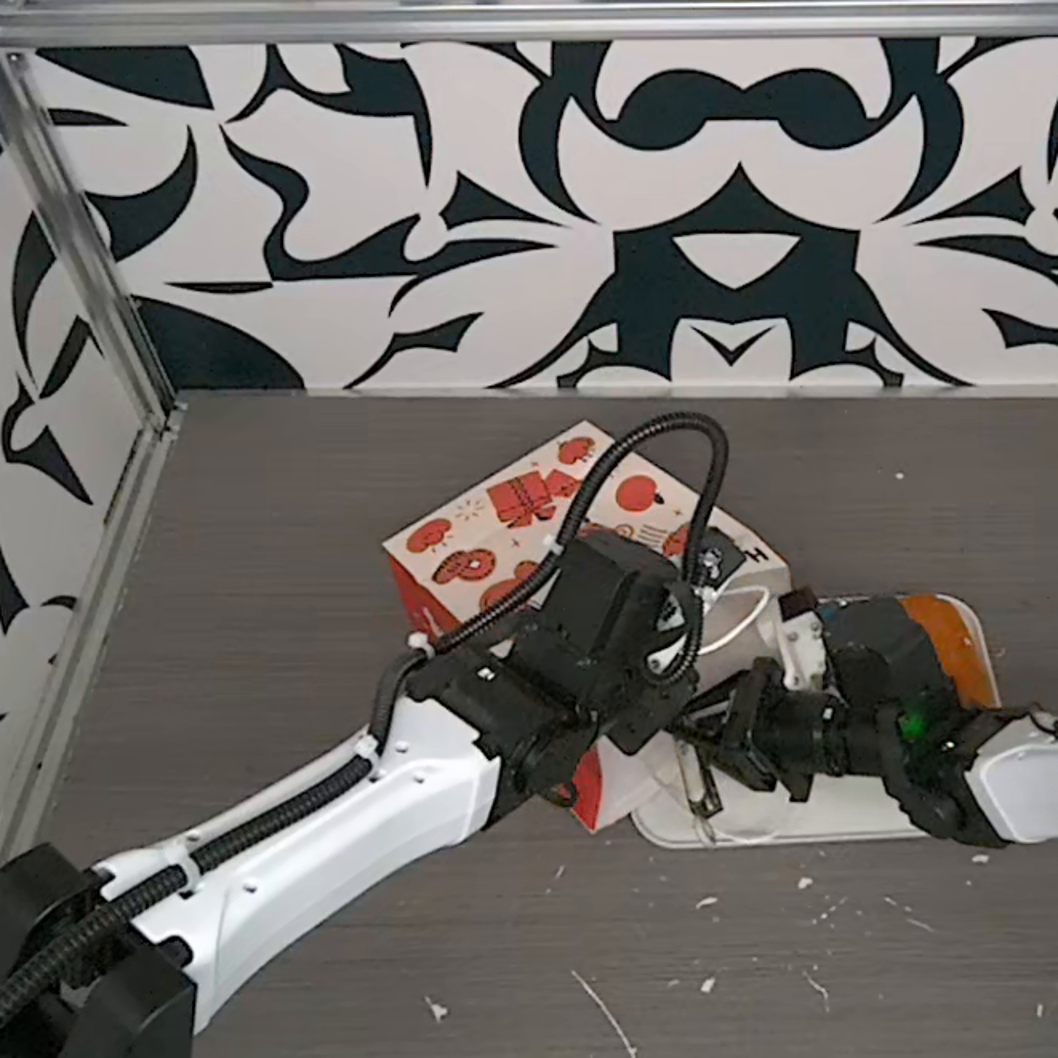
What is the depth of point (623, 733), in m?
0.775
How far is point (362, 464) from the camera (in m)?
1.248
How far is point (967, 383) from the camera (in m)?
1.280
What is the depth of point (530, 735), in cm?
59.4
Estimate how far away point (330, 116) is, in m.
1.046
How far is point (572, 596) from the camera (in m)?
0.646
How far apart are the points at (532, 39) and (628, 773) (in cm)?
59.5
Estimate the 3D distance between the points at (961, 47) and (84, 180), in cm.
76.9
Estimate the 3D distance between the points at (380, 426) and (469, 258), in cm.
21.5
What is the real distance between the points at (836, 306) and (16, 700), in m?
0.822
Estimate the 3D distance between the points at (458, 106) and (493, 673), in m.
0.606
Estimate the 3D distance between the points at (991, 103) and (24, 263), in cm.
84.2
